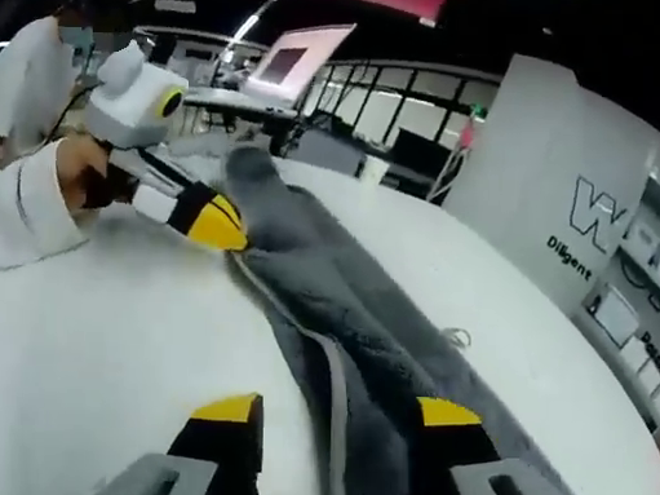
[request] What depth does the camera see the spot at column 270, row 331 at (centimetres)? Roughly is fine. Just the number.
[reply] 19
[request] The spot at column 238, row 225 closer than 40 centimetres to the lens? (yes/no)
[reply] yes
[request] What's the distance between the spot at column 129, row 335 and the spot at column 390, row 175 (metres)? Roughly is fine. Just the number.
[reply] 2.57
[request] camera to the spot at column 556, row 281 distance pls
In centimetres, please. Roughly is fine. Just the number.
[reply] 182
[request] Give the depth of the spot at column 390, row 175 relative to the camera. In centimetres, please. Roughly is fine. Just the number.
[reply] 249
